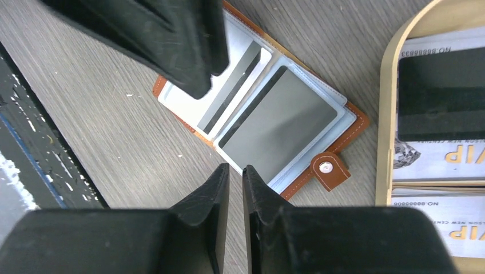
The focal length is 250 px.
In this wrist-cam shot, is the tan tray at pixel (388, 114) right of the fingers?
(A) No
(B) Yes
B
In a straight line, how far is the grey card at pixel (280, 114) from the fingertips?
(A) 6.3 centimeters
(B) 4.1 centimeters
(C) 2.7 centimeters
A
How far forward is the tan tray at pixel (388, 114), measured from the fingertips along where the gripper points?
2.0 centimeters
